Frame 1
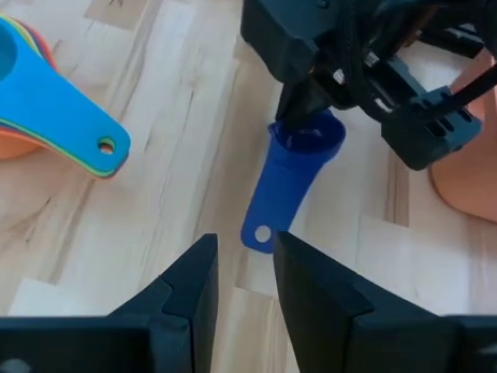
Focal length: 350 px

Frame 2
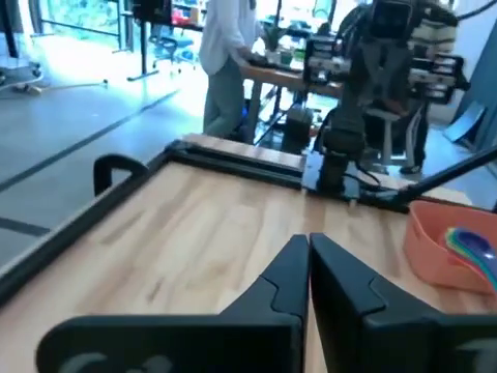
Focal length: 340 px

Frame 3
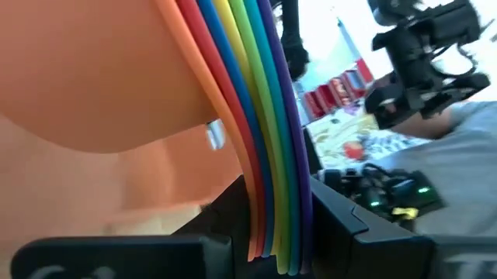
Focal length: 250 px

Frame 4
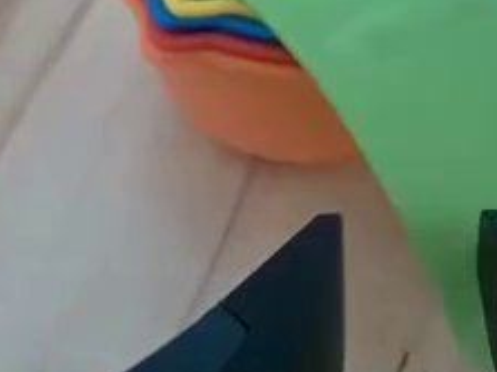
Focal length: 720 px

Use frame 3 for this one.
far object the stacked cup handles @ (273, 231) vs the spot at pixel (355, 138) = The spot at pixel (355, 138).
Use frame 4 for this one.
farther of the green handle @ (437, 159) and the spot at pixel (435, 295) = The spot at pixel (435, 295).
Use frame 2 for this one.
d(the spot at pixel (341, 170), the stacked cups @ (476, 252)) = 29.9 cm.
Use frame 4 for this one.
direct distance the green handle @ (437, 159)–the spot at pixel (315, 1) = 3.2 cm.
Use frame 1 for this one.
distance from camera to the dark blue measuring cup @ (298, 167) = 27.4 cm.
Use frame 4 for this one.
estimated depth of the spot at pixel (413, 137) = 11.2 cm.
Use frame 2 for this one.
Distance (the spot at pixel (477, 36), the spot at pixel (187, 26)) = 350.5 cm.
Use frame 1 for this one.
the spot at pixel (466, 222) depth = 31.9 cm.
